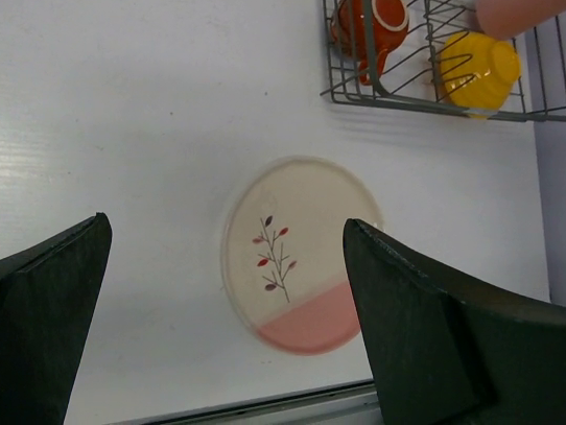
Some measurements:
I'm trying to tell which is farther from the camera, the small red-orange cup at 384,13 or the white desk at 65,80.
the small red-orange cup

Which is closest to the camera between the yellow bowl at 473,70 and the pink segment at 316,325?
the pink segment

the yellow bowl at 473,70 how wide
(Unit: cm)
10.3 cm

